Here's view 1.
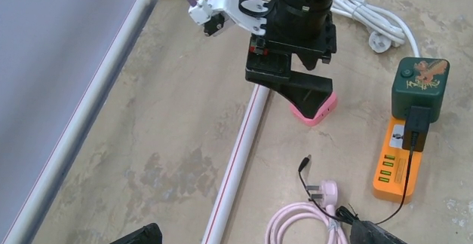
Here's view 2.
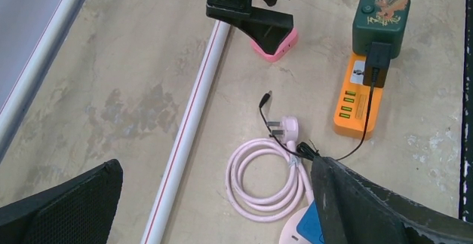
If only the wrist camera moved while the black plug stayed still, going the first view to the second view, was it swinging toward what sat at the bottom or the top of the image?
the bottom
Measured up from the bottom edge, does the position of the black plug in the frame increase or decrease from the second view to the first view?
decrease
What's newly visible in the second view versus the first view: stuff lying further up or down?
down
